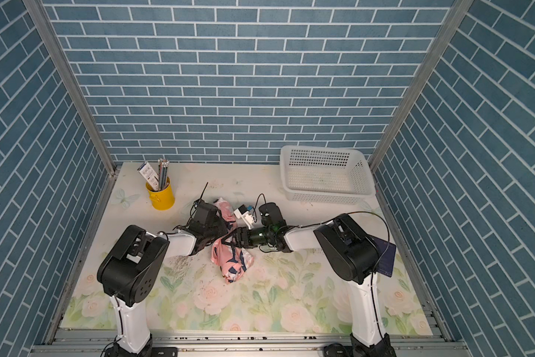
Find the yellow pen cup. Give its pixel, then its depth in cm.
(162, 199), 102.3 cm
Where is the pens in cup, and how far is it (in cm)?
(162, 165), 100.1 cm
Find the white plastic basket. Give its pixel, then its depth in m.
(315, 174), 1.214 m
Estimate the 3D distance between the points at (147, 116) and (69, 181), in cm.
36.9
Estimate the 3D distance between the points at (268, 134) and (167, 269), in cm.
65.4
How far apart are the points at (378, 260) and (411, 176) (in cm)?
58.8
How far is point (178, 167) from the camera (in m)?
1.239
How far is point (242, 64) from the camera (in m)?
0.907
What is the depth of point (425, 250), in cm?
93.8
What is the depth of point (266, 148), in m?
1.180
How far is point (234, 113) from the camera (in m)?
1.054
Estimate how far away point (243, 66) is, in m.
0.915
